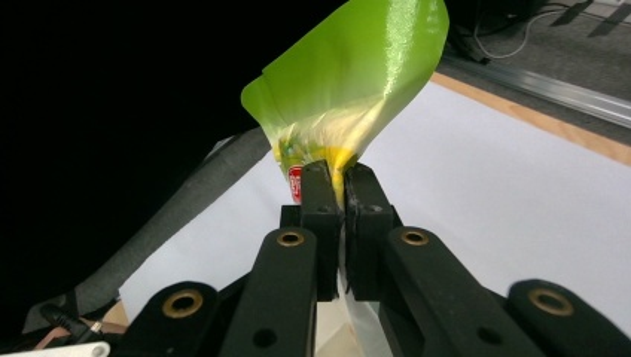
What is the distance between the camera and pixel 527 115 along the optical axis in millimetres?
383

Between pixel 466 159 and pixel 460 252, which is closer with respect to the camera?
pixel 460 252

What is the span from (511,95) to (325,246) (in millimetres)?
1404

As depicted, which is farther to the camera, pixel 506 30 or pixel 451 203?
pixel 506 30

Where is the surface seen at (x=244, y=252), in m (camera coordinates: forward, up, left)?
(0.403, -0.091, 0.086)

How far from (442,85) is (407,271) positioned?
0.44 m

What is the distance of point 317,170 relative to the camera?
10.4 cm

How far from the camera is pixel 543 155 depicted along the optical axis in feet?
1.11

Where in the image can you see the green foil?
(350, 89)

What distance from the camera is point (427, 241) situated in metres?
0.07

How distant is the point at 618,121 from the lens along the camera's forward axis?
102.8cm

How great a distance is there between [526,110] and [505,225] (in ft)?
0.53

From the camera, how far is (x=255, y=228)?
416 millimetres

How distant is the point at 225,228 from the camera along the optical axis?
433mm

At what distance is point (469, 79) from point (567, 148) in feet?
3.69

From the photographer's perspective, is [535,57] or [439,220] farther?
[535,57]

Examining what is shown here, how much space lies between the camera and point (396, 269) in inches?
2.72

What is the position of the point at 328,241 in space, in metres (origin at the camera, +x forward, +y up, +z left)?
(0.082, -0.016, -0.004)
